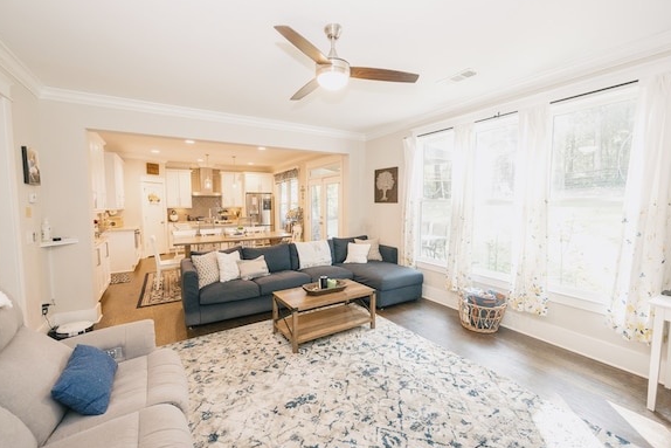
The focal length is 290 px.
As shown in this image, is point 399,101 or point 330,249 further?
point 330,249

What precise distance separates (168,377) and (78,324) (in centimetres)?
217

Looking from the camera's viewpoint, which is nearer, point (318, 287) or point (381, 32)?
point (381, 32)

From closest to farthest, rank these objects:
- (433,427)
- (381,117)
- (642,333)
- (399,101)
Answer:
(433,427), (642,333), (399,101), (381,117)

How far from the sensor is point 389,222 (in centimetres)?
519

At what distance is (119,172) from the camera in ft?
20.7

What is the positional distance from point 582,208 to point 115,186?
756 centimetres

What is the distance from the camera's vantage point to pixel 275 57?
2.56 m

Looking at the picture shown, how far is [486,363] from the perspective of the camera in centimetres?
270

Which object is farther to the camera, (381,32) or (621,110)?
(621,110)

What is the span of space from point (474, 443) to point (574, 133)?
2.99 meters

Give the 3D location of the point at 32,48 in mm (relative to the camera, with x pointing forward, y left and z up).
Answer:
(2397, 2607, 1506)

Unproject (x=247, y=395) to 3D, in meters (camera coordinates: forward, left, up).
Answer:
(2.20, 0.69, -1.32)

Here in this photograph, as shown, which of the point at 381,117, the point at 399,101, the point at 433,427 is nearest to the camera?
the point at 433,427

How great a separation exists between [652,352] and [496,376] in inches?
40.9

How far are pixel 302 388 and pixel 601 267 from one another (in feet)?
9.83

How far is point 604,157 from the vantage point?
276cm

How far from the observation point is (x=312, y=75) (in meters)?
2.94

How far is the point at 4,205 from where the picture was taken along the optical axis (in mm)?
2542

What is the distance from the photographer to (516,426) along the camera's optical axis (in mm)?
1939

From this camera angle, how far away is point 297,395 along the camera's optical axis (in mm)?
2204

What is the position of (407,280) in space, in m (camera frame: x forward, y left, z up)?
(4.16, -1.03, -0.81)

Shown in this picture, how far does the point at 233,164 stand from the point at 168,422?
26.7ft
